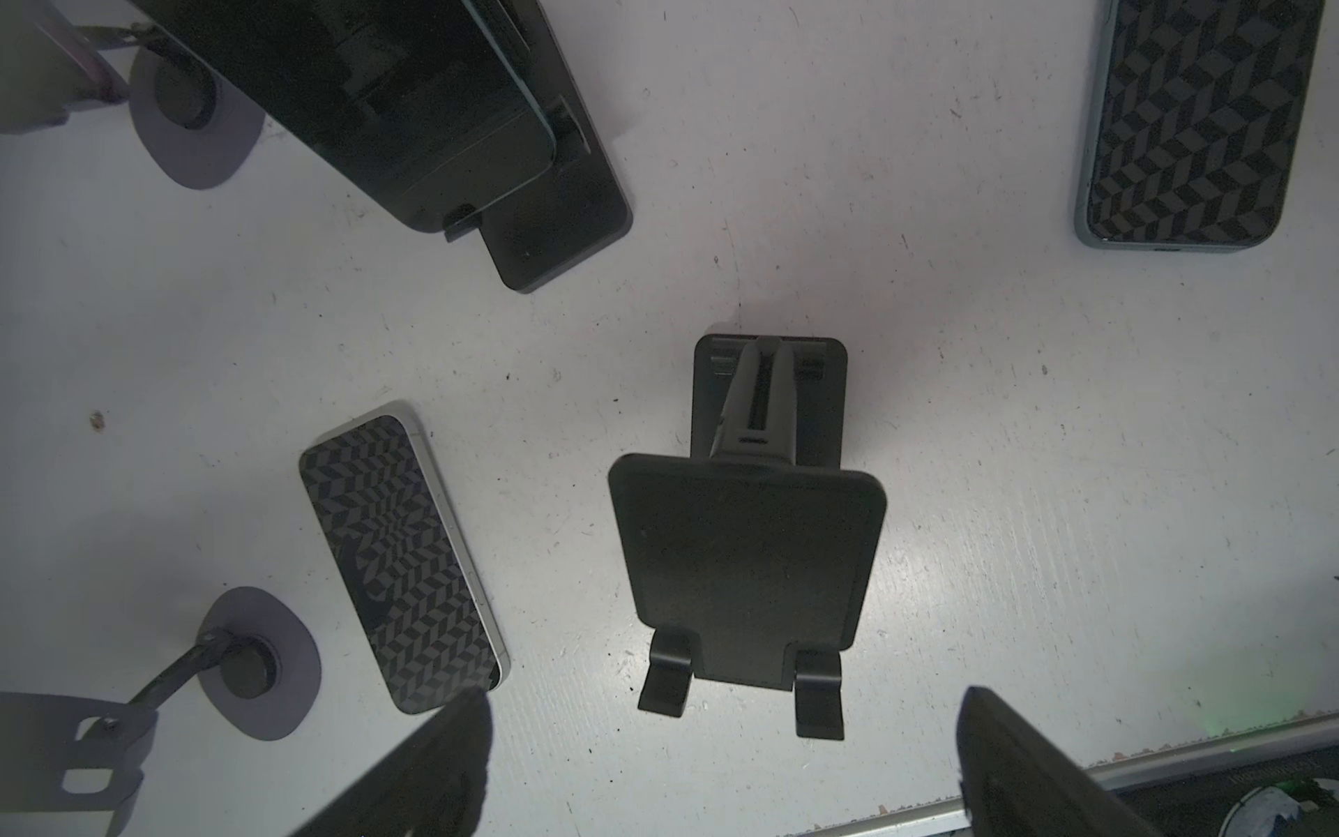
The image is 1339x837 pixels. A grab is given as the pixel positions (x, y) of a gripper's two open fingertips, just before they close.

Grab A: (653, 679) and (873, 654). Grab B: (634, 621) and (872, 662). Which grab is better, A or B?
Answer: B

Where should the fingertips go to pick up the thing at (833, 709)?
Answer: [[611, 517], [896, 544]]

